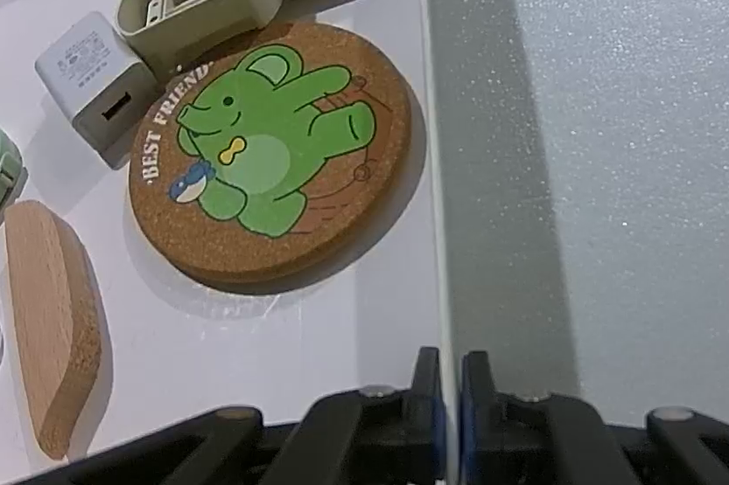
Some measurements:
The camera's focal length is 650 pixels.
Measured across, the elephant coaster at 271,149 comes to 3.7 inches.
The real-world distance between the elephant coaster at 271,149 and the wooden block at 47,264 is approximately 3.3 inches.
